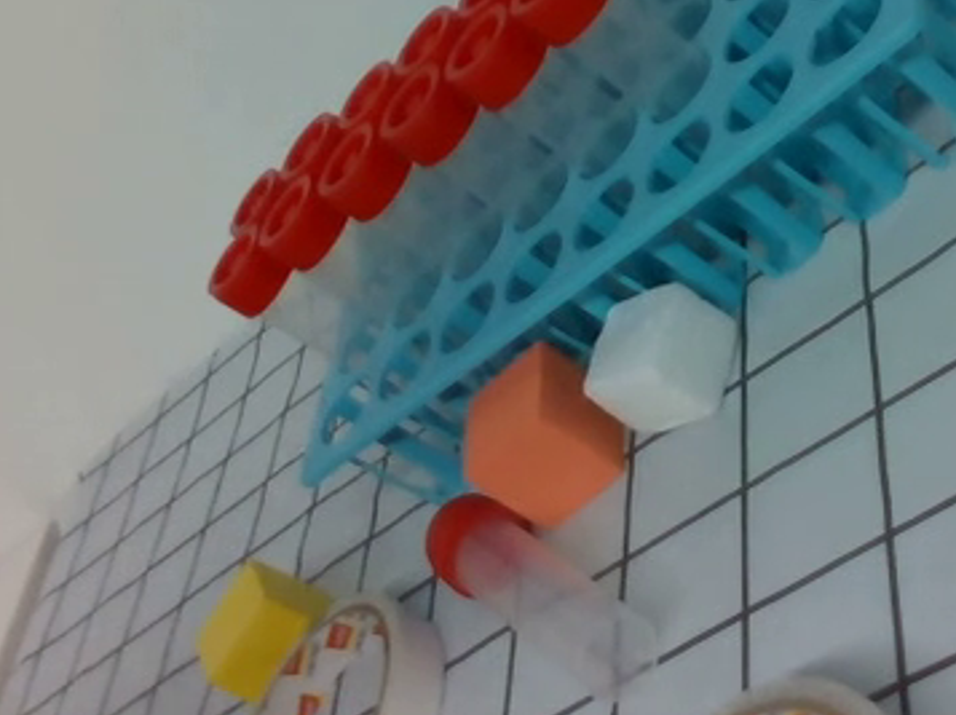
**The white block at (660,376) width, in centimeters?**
Approx. 3.8 cm.

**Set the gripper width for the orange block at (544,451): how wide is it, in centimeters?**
Approx. 3.8 cm.

